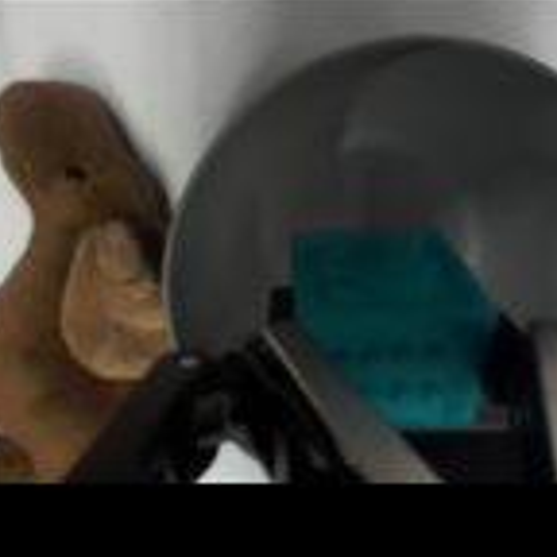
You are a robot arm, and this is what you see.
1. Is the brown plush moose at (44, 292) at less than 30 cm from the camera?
yes
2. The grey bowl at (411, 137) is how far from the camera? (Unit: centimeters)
roughly 19.6 cm
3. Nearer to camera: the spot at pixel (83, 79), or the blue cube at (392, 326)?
the blue cube at (392, 326)
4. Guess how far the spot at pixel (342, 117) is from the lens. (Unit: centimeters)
roughly 19.3 cm
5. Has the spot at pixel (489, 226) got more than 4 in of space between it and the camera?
yes
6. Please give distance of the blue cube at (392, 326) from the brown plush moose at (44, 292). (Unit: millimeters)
roughly 129 mm
